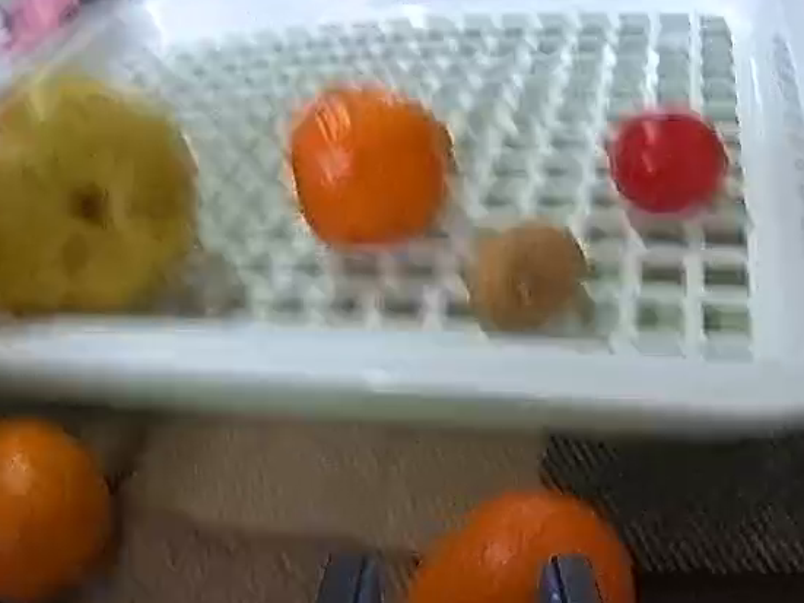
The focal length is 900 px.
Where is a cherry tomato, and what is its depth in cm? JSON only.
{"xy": [670, 161], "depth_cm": 21.9}
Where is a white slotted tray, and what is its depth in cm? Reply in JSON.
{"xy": [750, 313], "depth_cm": 20.2}
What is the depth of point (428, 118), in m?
0.228
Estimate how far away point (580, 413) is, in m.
0.158
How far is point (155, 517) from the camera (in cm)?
19.8
